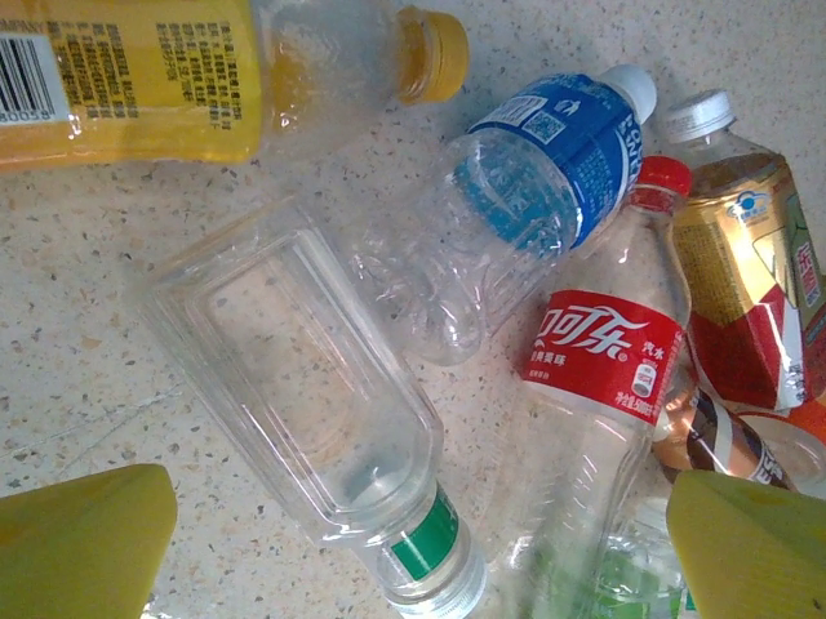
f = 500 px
Which sideways nudge to the yellow-labelled bottle near (110,80) is the risky one with the blue-labelled bottle near (518,192) nearby, left or right from the camera's view? -> right
If you slide a card upward over the picture from the bottom, which of the blue-labelled bottle near (518,192) or the yellow-labelled bottle near (110,80) disappears later? -> the yellow-labelled bottle
Sweeping a ruler's edge top-to-bottom across the picture, which object does it meet first, the blue-labelled bottle near (518,192) or the yellow-labelled bottle near (110,80)? -> the yellow-labelled bottle
If this photo were flipped horizontally, left to right, would the blue-labelled bottle near (518,192) be on the left or right side of the yellow-labelled bottle near (110,80)? -> left
A laser rangefinder at the camera fires one pulse that strikes both the blue-labelled bottle near (518,192) and the yellow-labelled bottle near (110,80). Does the reflection off the blue-labelled bottle near (518,192) come back later? -> yes
Would the camera flash's light be stronger by the time it reached the yellow-labelled bottle near (110,80) than at the blue-labelled bottle near (518,192)? -> yes
